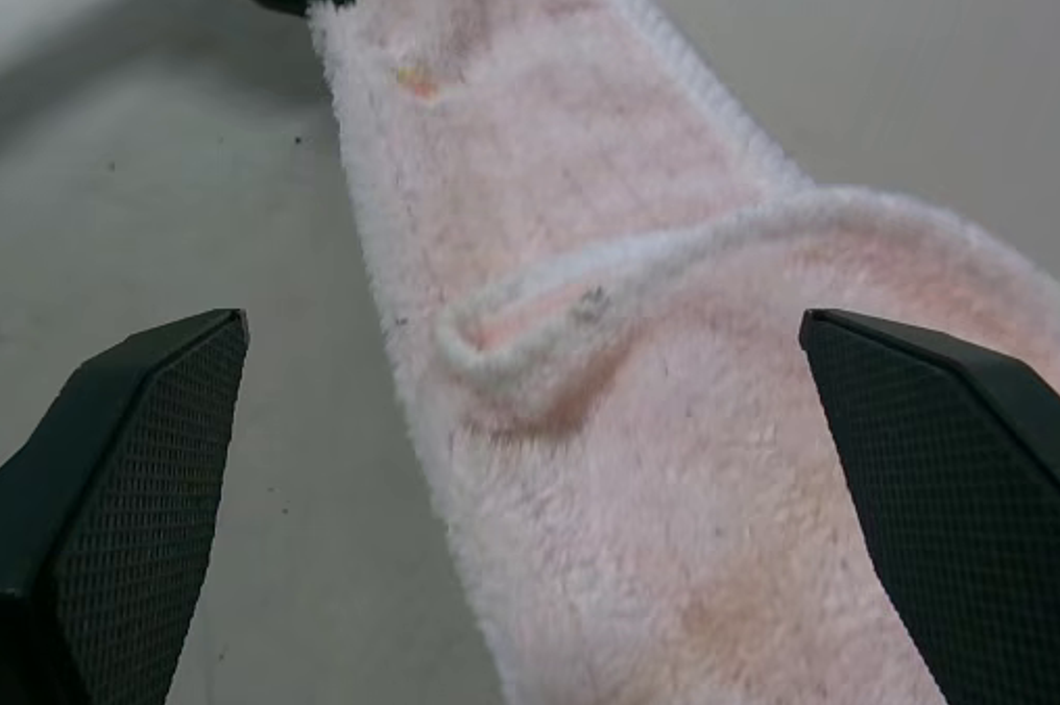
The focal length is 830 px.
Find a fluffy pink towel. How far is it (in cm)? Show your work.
Location: (599, 255)
Edge pixels: (397, 385), (1003, 248)
Size in the image = √((1003 - 397)² + (385 - 248)²) = 621 px
Real size ≈ 13.1 cm
Depth = focal length × real size / size in the image = 830 × 13.1 / 621 = 17.5 cm
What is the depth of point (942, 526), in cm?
7.5
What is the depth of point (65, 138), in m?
0.301
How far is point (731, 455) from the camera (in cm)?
15.9
